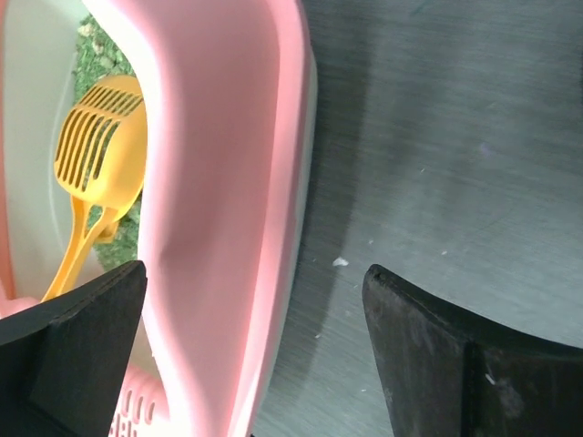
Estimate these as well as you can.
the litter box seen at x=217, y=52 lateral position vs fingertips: left 1.4cm
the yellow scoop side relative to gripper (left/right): left
